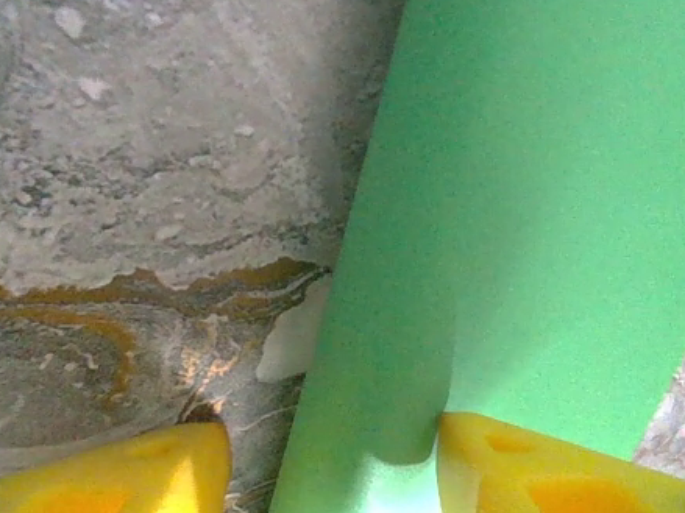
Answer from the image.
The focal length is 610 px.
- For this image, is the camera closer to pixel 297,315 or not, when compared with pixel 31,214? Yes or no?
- no
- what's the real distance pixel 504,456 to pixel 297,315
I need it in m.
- 0.032 m
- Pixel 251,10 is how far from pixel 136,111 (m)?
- 0.017 m
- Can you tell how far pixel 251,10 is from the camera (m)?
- 0.065 m
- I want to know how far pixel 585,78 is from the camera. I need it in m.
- 0.079 m
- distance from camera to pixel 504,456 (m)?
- 0.076 m
